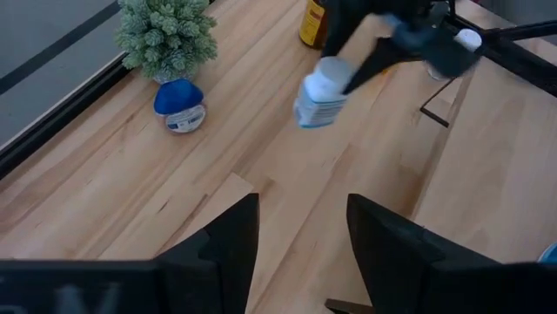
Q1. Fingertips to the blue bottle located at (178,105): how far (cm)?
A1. Approx. 32.9cm

